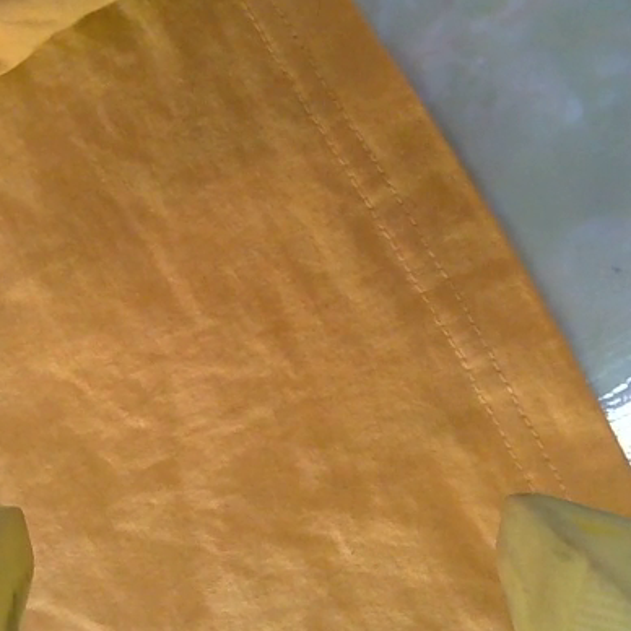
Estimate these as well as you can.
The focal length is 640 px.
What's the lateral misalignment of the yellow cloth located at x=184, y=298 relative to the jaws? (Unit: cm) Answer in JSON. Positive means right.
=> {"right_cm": -1.9}
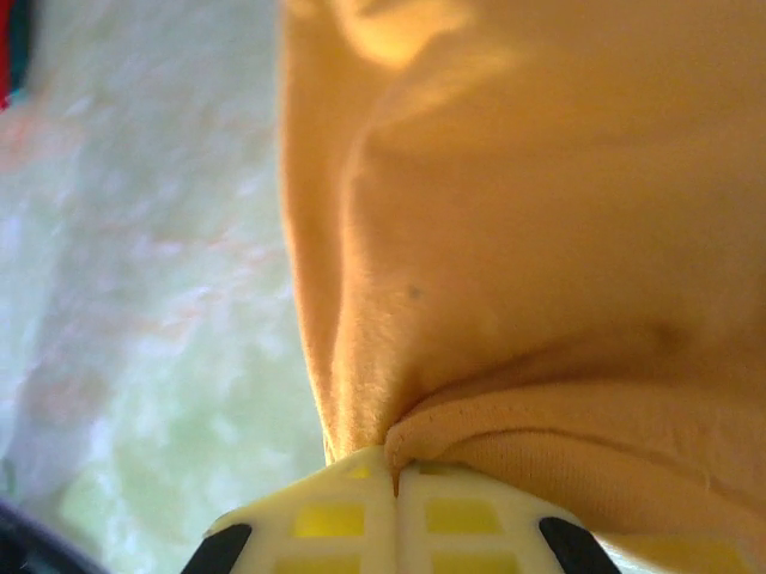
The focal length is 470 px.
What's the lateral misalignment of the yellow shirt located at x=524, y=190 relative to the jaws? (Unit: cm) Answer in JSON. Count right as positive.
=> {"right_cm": 3.8}
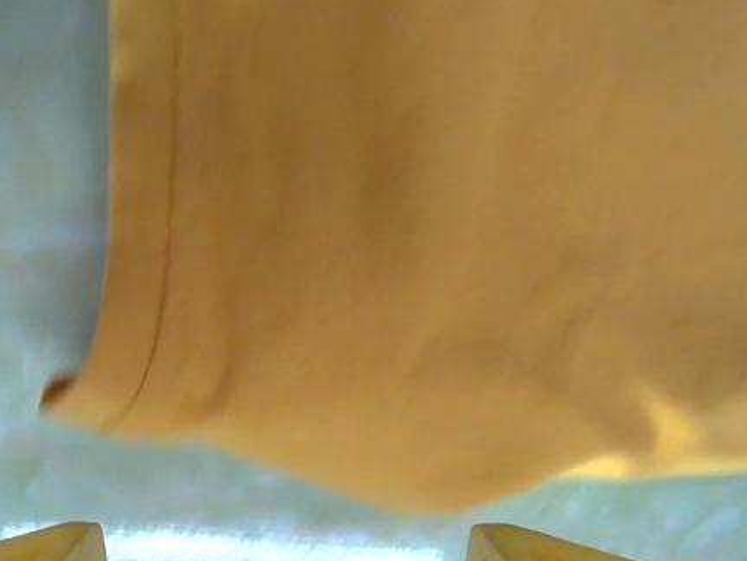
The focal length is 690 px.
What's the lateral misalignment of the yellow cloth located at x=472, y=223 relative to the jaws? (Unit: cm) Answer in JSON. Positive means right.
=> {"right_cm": 5.7}
